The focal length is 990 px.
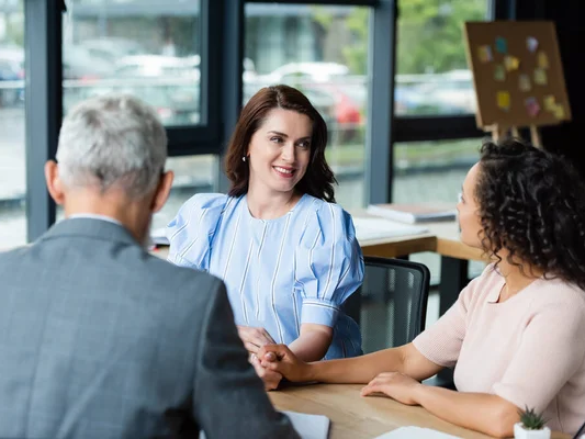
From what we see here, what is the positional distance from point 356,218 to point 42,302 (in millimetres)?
2739

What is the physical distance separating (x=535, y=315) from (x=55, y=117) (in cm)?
267

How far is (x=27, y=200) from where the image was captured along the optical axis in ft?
13.8

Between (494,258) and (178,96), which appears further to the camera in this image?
(178,96)

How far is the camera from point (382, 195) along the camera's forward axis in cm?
549

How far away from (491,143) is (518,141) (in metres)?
0.05

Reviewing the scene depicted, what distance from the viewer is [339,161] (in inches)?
212

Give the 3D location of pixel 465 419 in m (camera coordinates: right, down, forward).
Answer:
(0.32, 0.36, 1.81)

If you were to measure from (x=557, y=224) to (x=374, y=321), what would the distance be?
3.75 ft

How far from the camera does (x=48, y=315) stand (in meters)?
1.35

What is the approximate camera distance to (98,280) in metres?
1.36

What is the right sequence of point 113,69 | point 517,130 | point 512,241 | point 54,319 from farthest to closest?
point 517,130 > point 113,69 > point 512,241 > point 54,319

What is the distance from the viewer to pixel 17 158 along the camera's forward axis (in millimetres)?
4166

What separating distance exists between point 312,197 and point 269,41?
2351 millimetres

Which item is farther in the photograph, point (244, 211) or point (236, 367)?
point (244, 211)

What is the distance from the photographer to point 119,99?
56.1 inches

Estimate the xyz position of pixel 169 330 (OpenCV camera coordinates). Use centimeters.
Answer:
(-16, 15, 132)

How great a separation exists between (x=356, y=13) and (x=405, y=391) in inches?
143

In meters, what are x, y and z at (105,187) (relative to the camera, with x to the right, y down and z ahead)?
(-0.26, -0.05, 1.41)

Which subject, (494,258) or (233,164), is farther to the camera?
(233,164)

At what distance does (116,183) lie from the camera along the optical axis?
141 cm

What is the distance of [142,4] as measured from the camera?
4.44m

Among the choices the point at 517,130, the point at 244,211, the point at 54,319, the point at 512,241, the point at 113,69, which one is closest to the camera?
the point at 54,319
